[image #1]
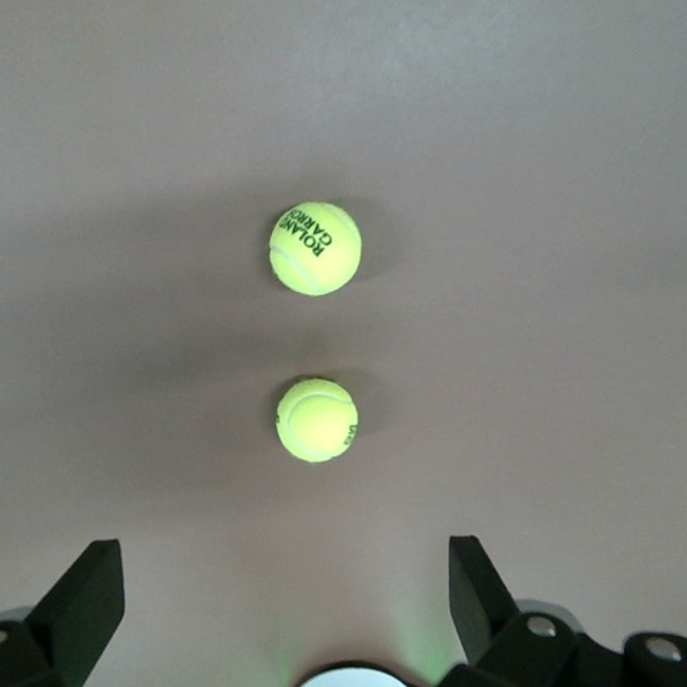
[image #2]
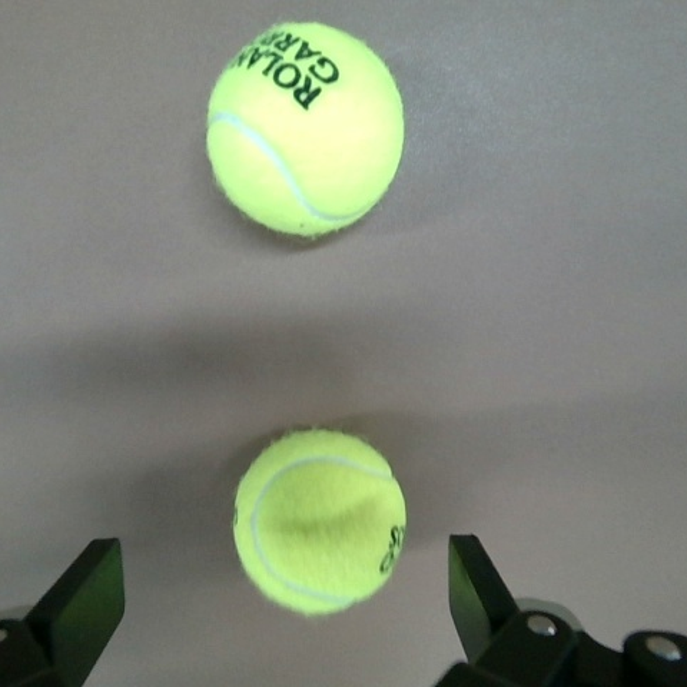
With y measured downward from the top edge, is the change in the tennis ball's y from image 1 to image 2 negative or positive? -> positive
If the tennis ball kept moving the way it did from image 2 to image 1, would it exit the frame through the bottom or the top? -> the top
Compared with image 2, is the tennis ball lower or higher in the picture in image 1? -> higher
